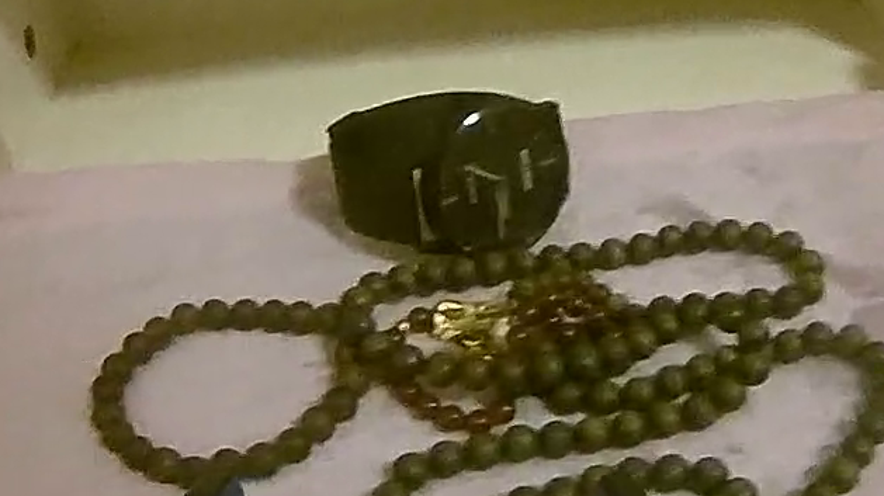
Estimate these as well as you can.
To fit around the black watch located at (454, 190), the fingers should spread 6.1 centimeters.
